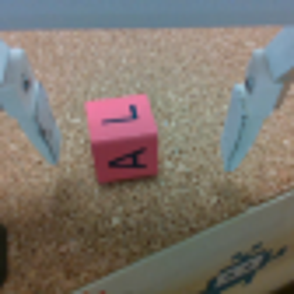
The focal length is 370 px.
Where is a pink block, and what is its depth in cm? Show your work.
Position in the image: (124, 131)
Edge pixels: (118, 100), (129, 176)
Span in pixels = √((129 - 118)² + (176 - 100)²) = 77 px
Real span ≈ 4.2 cm
Depth = focal length × real span / span in pixels = 370 × 4.2 / 77 = 20.2 cm
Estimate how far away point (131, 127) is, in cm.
19.1
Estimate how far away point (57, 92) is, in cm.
26.5
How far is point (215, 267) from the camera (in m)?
0.246
